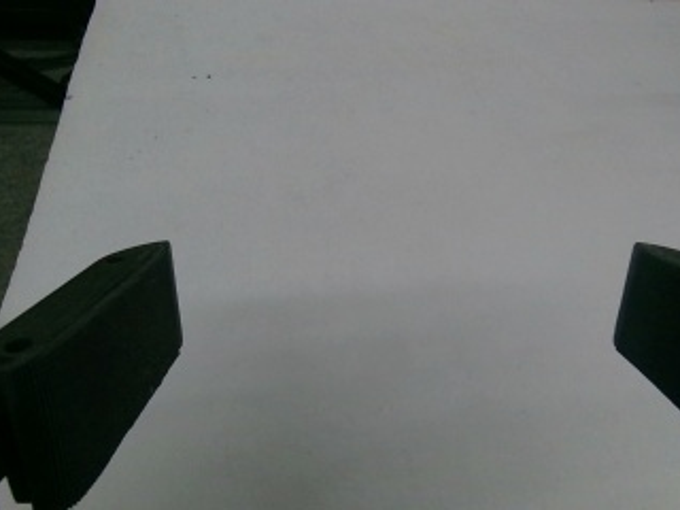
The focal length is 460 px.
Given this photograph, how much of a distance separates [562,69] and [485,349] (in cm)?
21.0

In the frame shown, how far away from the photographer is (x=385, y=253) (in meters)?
0.185

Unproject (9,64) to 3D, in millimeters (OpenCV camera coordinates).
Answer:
(-759, -438, 1094)

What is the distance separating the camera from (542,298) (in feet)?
0.582

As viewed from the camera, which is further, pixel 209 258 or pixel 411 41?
pixel 411 41

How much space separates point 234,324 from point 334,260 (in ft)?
0.148

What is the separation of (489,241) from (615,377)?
70 millimetres

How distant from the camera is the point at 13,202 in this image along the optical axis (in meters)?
0.998

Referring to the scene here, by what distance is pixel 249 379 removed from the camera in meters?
0.151

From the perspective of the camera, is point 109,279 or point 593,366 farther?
point 593,366

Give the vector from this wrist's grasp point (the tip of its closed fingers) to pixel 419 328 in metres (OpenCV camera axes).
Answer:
(0.012, 0.020, 0.054)

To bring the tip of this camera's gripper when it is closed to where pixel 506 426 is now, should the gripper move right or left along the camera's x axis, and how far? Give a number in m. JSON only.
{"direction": "right", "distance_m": 0.037}

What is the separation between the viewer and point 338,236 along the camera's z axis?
18.8 cm

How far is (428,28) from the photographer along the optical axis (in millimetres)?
294

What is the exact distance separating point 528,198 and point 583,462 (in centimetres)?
11.5

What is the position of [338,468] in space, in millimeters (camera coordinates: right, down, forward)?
(0, 63, 137)

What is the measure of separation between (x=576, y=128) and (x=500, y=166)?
6.3 cm

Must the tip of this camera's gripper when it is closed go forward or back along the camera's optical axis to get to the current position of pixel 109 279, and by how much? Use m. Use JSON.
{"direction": "back", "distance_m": 0.032}

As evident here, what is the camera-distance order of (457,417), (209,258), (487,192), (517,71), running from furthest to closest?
(517,71) → (487,192) → (209,258) → (457,417)

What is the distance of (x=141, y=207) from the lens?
189 mm

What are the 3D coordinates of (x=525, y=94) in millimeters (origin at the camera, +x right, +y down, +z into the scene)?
(108, -93, 260)

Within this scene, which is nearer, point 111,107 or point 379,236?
point 379,236

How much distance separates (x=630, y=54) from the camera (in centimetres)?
29.9

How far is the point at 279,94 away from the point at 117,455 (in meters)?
0.179

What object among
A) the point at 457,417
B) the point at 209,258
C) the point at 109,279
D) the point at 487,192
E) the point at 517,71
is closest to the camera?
the point at 109,279

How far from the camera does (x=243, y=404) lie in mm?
146

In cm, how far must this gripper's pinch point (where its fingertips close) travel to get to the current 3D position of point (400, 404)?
5.7
